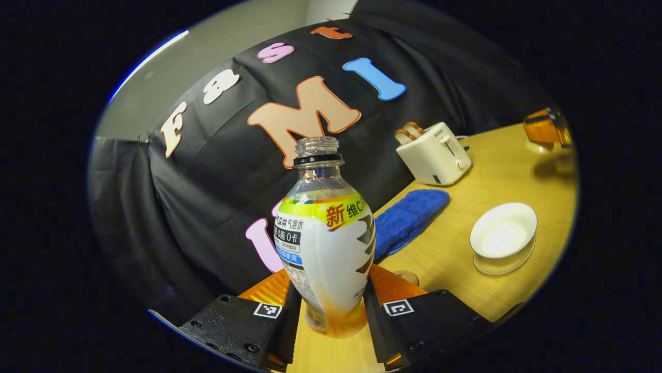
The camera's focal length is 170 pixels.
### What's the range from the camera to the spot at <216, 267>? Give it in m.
0.582 metres.

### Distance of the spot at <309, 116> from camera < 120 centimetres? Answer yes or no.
Yes.

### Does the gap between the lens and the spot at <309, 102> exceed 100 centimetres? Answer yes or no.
No.

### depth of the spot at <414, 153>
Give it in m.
0.492 metres.

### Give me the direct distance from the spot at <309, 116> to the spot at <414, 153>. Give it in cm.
44.0 centimetres.

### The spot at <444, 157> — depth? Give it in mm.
391 millimetres.

